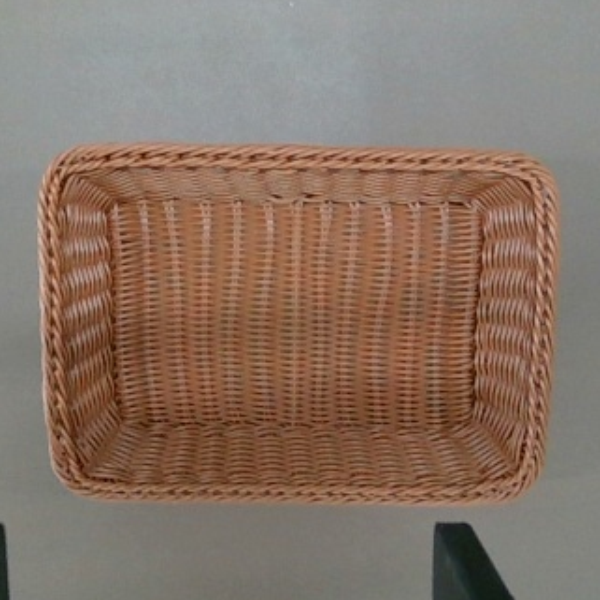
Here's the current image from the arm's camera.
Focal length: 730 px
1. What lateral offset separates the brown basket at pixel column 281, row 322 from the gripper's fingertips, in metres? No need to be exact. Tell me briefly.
0.02 metres to the right or so.
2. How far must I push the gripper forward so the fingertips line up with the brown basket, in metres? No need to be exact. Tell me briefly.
Roughly 0.38 metres.
